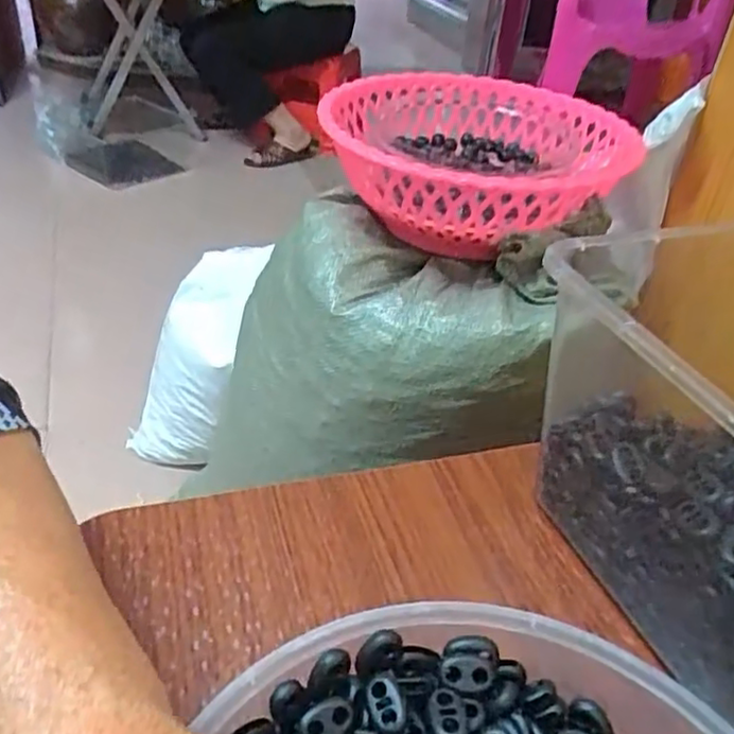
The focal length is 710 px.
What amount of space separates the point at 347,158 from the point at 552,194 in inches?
7.27

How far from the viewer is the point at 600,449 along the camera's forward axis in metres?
0.33

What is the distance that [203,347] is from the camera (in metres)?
1.12

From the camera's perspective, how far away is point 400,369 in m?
0.62

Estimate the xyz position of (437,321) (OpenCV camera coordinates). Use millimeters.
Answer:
(61, -39, 607)

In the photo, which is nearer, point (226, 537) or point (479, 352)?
point (226, 537)

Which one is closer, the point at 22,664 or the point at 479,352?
the point at 22,664

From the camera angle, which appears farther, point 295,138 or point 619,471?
point 295,138

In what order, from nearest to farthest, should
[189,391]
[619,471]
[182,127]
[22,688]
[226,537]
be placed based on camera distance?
[22,688], [619,471], [226,537], [189,391], [182,127]

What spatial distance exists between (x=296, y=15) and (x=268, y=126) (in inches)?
14.04

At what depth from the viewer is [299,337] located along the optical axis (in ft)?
2.19

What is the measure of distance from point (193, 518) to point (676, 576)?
22.8cm

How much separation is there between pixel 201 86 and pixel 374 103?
208.1 centimetres

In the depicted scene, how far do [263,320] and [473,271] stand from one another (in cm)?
21.6

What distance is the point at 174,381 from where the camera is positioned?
102.9 centimetres

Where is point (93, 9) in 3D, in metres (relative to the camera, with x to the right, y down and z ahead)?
(-0.910, -1.192, 2.351)

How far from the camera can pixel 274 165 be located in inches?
89.33

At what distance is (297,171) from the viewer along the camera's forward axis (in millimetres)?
2333

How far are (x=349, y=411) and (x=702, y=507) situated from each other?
0.40 m

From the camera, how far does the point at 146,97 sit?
212.3 cm

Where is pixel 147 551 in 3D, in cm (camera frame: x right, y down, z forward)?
(-10.7, 9.0, 34.6)

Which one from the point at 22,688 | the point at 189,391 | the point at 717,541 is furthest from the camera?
the point at 189,391

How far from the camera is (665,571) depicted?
299 mm
